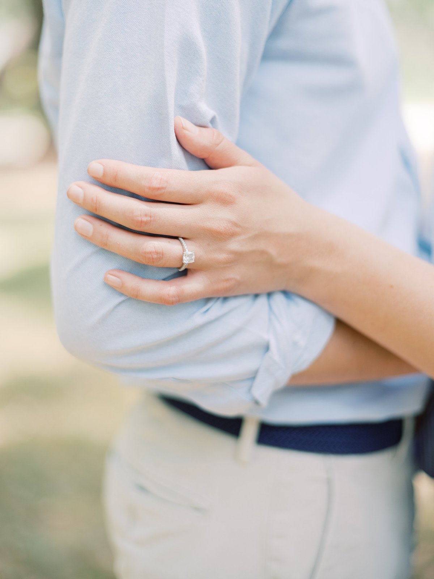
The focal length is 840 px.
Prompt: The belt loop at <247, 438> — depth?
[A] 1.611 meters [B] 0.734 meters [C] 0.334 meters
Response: B

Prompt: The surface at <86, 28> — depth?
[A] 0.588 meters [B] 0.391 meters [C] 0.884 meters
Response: A

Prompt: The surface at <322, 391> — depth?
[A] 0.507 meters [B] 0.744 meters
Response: B

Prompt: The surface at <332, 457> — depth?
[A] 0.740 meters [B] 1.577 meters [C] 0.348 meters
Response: A

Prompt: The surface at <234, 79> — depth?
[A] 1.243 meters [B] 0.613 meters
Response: B

